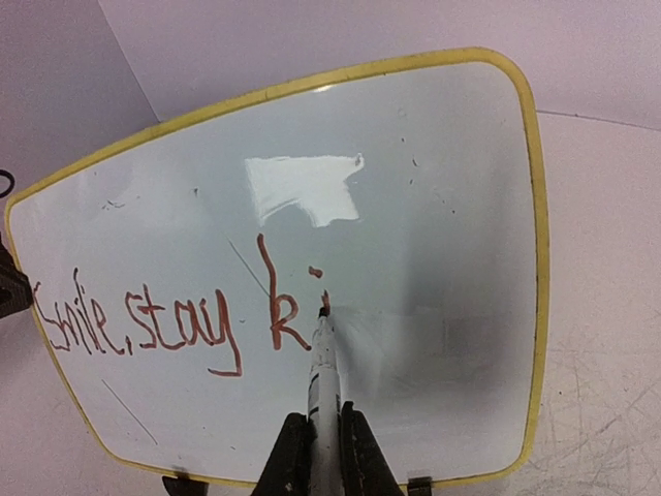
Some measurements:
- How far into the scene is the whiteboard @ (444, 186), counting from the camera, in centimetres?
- 12.1 cm
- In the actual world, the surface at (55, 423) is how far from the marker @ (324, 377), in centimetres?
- 35.4 cm
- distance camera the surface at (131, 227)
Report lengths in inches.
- 6.0 in
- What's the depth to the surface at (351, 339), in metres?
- 0.146 m
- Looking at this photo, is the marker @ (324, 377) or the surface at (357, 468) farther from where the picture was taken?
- the marker @ (324, 377)
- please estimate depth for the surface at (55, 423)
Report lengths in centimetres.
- 26.8 cm
